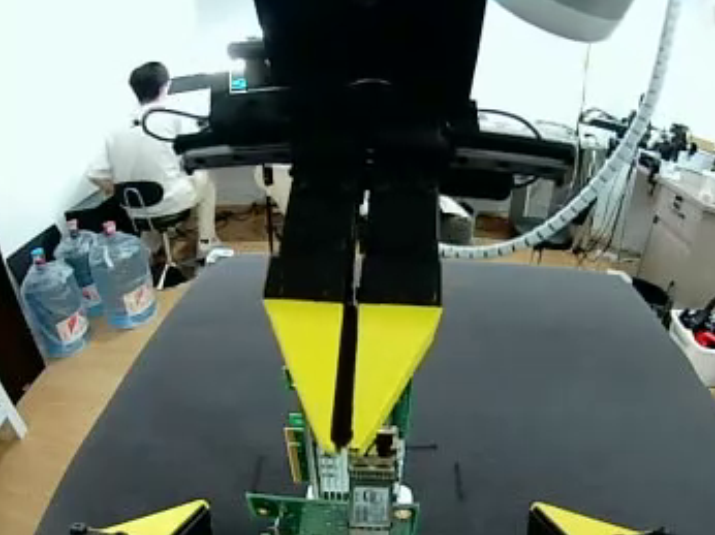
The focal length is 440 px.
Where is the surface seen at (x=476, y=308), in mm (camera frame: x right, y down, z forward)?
(152, 50, 540)

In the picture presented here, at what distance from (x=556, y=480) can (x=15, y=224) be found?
7.912ft

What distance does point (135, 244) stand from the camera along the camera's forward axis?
177.3 cm

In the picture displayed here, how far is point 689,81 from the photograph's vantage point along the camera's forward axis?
230.6 cm

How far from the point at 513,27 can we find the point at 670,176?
1.510m

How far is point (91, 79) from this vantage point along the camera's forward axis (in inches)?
85.85

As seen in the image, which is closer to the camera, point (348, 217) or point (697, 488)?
point (348, 217)

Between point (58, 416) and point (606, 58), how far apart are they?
3702mm

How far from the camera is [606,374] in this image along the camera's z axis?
1.387ft

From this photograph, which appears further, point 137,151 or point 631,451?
point 137,151

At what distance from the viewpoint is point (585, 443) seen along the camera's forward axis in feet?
1.106

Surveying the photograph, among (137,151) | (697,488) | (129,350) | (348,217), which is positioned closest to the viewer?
(348,217)

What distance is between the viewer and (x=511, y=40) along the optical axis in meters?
2.546

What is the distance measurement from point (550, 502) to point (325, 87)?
32.6 cm

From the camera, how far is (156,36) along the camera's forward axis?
8.960ft

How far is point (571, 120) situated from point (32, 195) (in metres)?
3.348

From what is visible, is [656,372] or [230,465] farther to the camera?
[656,372]

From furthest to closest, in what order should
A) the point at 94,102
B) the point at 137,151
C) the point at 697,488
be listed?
the point at 94,102 > the point at 137,151 > the point at 697,488

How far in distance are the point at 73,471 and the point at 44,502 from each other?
1.108m

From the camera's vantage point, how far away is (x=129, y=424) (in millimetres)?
359

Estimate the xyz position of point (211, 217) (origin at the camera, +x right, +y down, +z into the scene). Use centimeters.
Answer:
(-84.0, -31.0, 243.3)

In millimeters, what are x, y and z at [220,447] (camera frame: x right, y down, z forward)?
(-121, 152, 341)

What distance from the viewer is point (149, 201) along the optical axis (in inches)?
77.36
